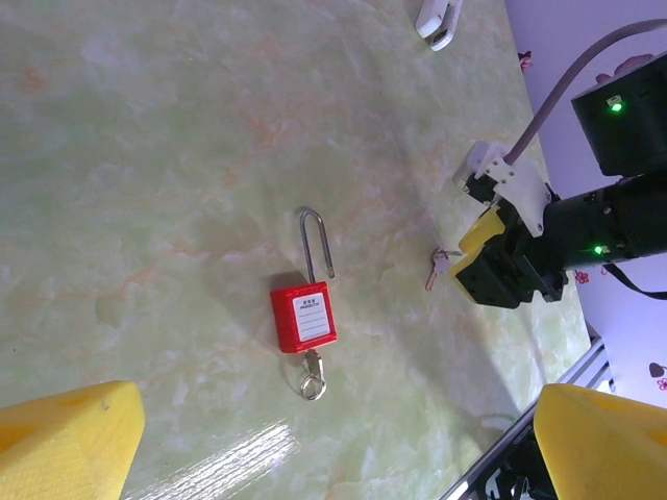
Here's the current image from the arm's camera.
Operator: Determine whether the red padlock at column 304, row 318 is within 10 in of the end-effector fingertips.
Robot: Yes
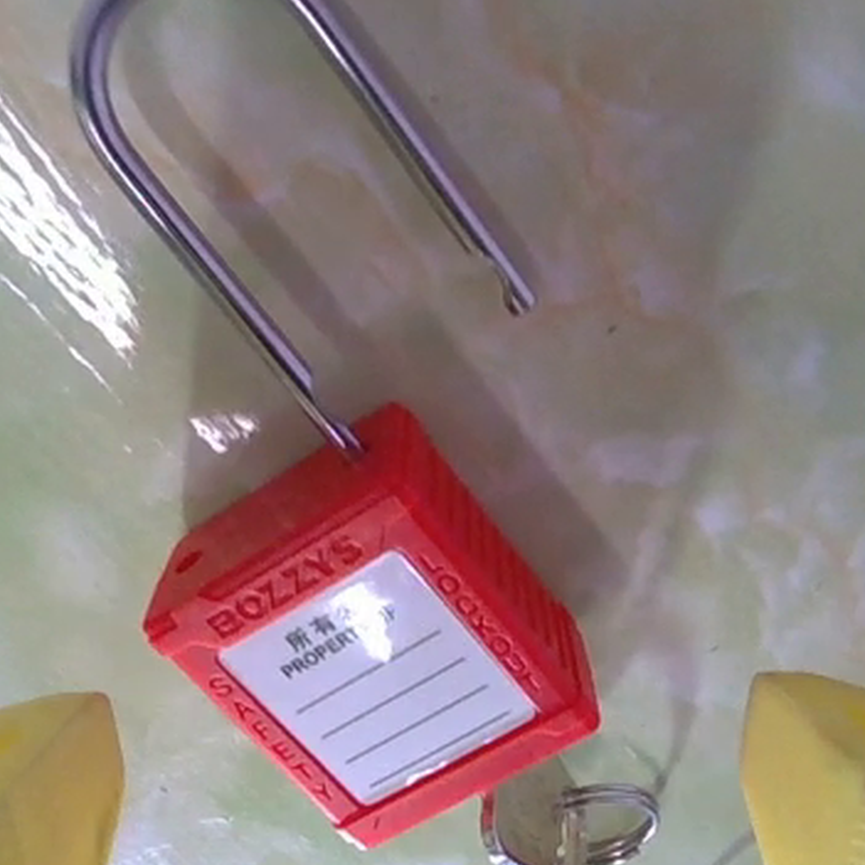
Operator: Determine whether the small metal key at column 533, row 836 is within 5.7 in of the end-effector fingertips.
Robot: Yes
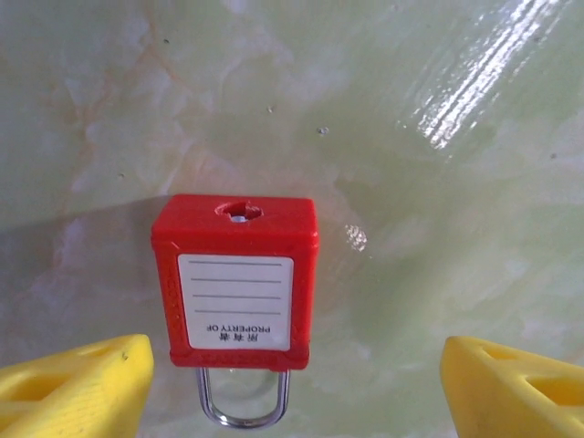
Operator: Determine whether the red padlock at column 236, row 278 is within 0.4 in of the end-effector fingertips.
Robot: No
